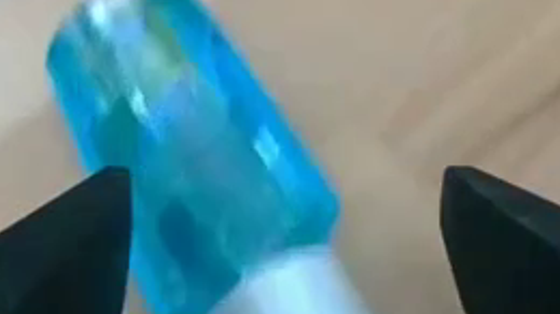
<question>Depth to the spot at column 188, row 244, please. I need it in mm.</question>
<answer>Roughly 110 mm</answer>
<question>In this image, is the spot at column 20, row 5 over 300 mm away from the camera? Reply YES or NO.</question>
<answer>NO</answer>
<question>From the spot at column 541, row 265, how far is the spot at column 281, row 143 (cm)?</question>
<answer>Roughly 4.8 cm</answer>
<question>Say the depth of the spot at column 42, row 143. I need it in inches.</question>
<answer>Roughly 5.7 in</answer>
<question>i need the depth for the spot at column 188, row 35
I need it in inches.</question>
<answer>Roughly 4.9 in</answer>
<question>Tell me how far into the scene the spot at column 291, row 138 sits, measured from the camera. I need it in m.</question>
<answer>Roughly 0.120 m</answer>
